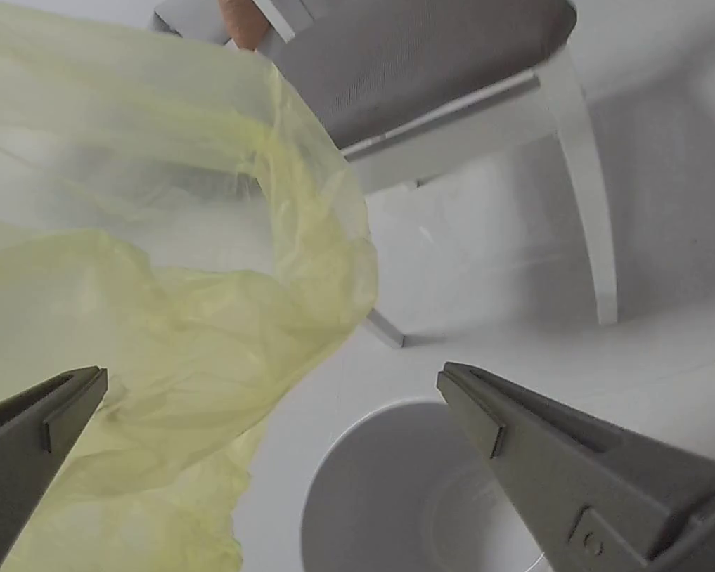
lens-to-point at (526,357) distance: 20.7 inches
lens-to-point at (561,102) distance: 8.4 inches
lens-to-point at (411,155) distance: 10.8 inches
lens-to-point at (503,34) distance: 6.6 inches
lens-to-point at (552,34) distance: 6.4 inches
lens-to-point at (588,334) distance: 19.1 inches
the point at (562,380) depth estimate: 19.0 inches
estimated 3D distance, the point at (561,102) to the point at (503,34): 3.0 inches
